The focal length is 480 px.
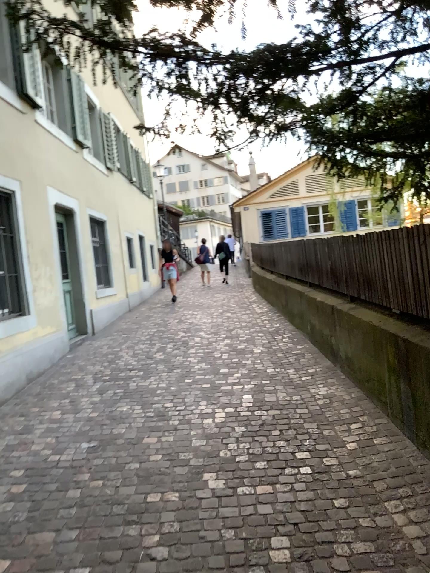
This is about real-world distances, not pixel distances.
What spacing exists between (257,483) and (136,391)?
2.15m

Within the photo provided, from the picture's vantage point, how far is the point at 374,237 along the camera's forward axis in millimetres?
3621

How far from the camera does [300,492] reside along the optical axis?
8.83 feet

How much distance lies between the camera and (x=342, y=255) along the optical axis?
4.48 metres

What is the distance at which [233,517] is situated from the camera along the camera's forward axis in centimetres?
251

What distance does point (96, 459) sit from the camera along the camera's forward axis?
3295 mm

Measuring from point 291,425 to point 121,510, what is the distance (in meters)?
1.48

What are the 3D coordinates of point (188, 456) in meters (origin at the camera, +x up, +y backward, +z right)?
(-1.20, -3.24, -0.18)

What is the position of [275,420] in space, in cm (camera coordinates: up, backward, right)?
(-110, -373, 48)

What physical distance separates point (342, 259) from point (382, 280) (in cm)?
93

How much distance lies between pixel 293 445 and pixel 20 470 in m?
1.85

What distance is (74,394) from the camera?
4742 millimetres

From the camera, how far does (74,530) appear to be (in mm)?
2486

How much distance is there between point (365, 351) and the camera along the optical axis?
13.0 feet

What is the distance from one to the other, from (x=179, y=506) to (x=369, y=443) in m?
1.35

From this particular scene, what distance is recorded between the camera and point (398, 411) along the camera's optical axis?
3.30m

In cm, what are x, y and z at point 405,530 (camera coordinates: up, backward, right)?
(-120, -229, 92)
